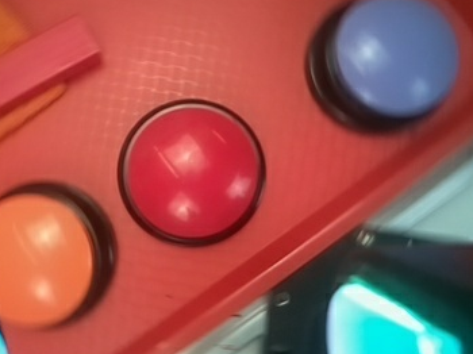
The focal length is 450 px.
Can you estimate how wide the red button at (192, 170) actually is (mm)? 82 mm
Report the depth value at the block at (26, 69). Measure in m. 0.271 m
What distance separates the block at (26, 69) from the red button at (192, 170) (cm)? 12.1 cm
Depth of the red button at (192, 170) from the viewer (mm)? 245 mm
